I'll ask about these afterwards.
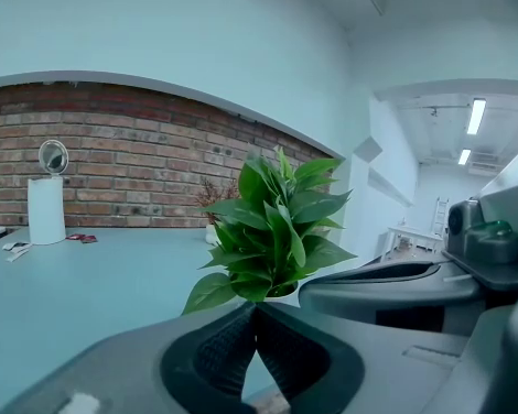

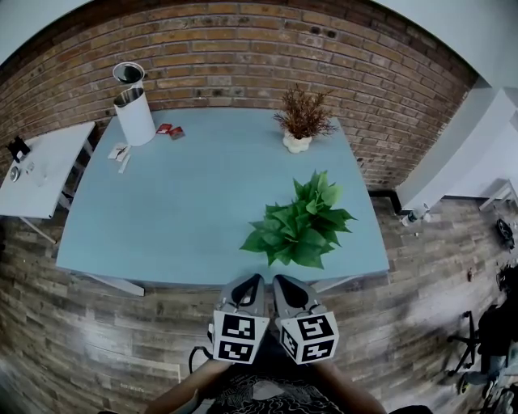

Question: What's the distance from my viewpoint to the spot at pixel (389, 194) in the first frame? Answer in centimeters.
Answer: about 287 centimeters

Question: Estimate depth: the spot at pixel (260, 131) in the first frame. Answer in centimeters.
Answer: about 101 centimeters

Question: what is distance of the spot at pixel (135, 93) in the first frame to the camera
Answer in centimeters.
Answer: about 59 centimeters

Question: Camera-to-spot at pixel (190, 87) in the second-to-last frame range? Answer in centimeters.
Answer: about 63 centimeters

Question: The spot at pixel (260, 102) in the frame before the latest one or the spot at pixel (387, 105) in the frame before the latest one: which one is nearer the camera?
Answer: the spot at pixel (260, 102) in the frame before the latest one

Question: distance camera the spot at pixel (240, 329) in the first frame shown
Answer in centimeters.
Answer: about 6 centimeters

